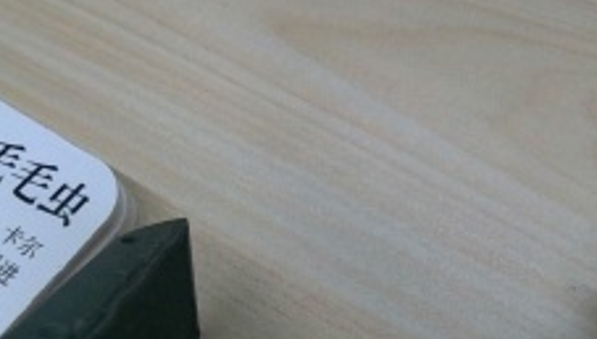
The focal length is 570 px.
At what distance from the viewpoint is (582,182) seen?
4.36 inches

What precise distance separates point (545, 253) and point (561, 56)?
5.2 centimetres

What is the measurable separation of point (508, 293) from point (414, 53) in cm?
6.2

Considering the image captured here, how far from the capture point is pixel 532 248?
104 mm

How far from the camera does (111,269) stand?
7.3 centimetres

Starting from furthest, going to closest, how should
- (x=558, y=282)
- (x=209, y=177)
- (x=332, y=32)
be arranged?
1. (x=332, y=32)
2. (x=209, y=177)
3. (x=558, y=282)

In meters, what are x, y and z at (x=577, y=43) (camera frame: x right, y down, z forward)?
(0.067, -0.030, 0.132)

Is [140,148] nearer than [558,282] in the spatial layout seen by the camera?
No

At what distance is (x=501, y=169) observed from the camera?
0.115 metres

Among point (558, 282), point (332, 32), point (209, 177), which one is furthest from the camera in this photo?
point (332, 32)

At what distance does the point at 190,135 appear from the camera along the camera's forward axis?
0.420 ft

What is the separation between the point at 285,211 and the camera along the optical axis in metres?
0.115

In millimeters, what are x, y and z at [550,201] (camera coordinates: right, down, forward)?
(50, 6, 109)

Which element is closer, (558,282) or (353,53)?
(558,282)

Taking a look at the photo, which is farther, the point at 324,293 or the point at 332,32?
the point at 332,32

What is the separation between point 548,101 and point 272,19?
0.069 metres

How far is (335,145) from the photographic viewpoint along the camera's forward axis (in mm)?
122

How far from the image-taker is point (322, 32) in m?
0.142

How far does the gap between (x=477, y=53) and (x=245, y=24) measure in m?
0.057

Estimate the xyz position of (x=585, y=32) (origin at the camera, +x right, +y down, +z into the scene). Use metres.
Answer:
(0.069, -0.033, 0.133)

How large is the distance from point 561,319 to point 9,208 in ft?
0.322

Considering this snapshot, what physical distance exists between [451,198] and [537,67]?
42 mm

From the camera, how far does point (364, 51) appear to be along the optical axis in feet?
0.449
